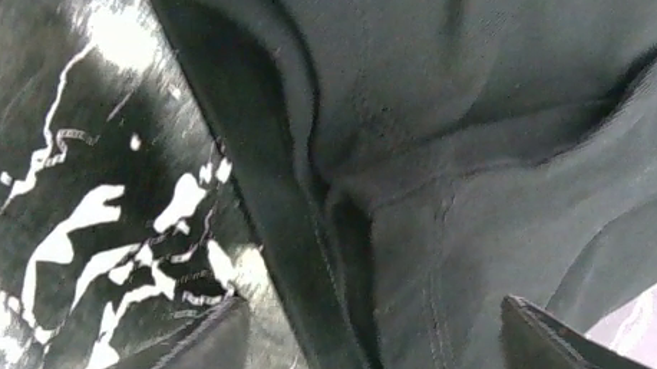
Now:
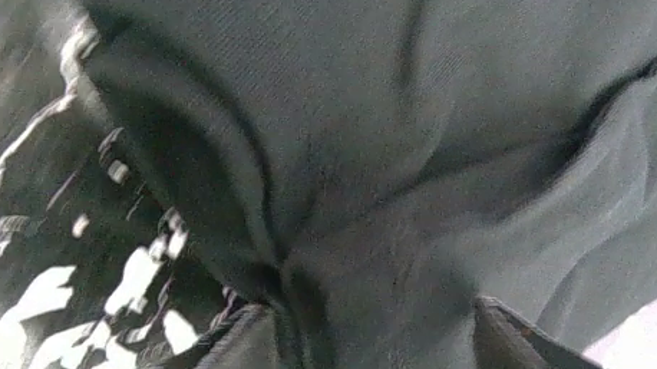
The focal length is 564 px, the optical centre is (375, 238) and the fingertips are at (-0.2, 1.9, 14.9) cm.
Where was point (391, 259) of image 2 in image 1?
[435, 190]
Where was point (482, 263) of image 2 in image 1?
[517, 209]
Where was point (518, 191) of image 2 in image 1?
[556, 142]
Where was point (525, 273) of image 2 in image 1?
[555, 228]
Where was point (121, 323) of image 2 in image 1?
[165, 246]
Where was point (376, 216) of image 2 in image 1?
[420, 152]
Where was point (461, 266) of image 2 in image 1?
[497, 208]
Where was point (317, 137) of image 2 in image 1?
[367, 75]
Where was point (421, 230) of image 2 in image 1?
[463, 167]
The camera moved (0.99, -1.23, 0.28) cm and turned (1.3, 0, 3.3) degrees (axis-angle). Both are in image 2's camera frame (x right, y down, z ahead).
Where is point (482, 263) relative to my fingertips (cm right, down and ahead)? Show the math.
In image 1: (517, 209)
Lens distortion: small
Without the rotation = (517, 209) rotated by (-1.3, 0, -3.3) degrees = (515, 214)
Disparity in y = 214 − 263 = -49 px
Pixels from centre = 214 − 238 = -24 px
Depth = (focal length × move down − pixels from centre × move ahead) / disparity = (564 × (-1.23) − (-24) × 0.28) / (-49) = (-693.72 − (-6.72)) / (-49) = -687 / (-49) = 14.0 cm
Right of the camera = (x − centre x) × depth / focal length = (482 − 375) × 14.0 / 564 = 2.7 cm
Down from the camera = (y − centre y) × depth / focal length = (263 − 238) × 14.0 / 564 = 0.6 cm
From the fingertips = (right, down, depth) − fingertips = (2.7, 0.6, 14.0) − (-0.2, 1.9, 14.9) = (2.9, -1.3, -0.9) cm
Would the fingertips close on that exact spot? maybe
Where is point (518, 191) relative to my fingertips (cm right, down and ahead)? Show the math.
In image 1: (556, 142)
Lens distortion: small
Without the rotation = (556, 142) rotated by (-1.3, 0, -3.3) degrees = (550, 145)
Disparity in y = 145 − 191 = -46 px
Pixels from centre = 145 − 238 = -93 px
Depth = (focal length × move down − pixels from centre × move ahead) / disparity = (564 × (-1.23) − (-93) × 0.28) / (-46) = (-693.72 − (-26.04)) / (-46) = -667.68 / (-46) = 14.5 cm
Right of the camera = (x − centre x) × depth / focal length = (518 − 375) × 14.5 / 564 = 3.7 cm
Down from the camera = (y − centre y) × depth / focal length = (191 − 238) × 14.5 / 564 = -1.2 cm
From the fingertips = (right, down, depth) − fingertips = (3.7, -1.2, 14.5) − (-0.2, 1.9, 14.9) = (3.9, -3.1, -0.4) cm
Would the fingertips close on that exact spot? no
